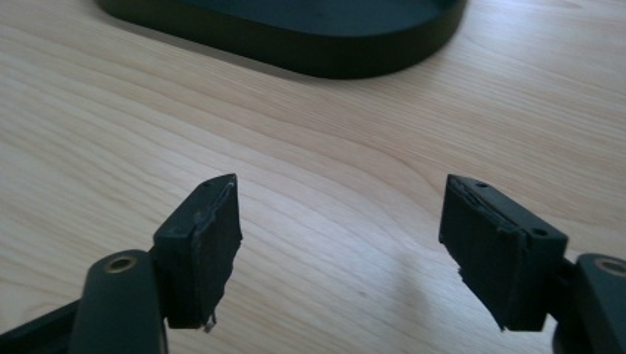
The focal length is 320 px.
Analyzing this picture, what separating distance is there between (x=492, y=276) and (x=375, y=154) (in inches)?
3.66

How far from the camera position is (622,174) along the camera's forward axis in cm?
14.5

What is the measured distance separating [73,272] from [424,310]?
0.507 ft

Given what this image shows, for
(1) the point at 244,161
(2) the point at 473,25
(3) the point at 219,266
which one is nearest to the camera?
(3) the point at 219,266

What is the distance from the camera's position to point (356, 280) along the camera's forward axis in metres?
0.133

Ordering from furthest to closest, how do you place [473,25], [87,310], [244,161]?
1. [473,25]
2. [244,161]
3. [87,310]

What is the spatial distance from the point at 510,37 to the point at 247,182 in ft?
0.574

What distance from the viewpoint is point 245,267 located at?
139 mm

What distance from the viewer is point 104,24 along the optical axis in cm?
22.8

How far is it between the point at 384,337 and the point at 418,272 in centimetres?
2.9

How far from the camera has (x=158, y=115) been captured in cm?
18.4

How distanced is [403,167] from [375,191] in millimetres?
19

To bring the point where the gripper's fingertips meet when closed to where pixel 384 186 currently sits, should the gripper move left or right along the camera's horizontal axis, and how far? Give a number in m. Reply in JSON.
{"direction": "right", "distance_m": 0.025}

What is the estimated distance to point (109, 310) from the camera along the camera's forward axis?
0.173 feet

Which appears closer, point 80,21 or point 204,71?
point 204,71

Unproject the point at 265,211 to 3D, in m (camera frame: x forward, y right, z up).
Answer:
(0.151, -0.022, -0.016)

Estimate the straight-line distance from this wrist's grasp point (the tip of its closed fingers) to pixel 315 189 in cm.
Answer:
4.2

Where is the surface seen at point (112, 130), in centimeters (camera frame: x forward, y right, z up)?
(18.2, -11.4, 2.6)

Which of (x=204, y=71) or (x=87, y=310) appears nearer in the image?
(x=87, y=310)

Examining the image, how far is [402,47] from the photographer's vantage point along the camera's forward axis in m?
0.169

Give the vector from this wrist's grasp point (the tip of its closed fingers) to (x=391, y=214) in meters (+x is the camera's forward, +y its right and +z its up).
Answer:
(0.033, 0.027, -0.011)

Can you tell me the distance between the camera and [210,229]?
0.074 metres

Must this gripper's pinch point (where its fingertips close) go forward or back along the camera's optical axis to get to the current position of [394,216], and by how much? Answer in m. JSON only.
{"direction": "forward", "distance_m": 0.032}

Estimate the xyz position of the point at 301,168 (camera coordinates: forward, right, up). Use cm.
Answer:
(16.0, -0.5, 0.4)

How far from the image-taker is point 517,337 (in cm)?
11.4

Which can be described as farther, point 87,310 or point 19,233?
point 19,233

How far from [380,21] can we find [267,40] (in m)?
0.064
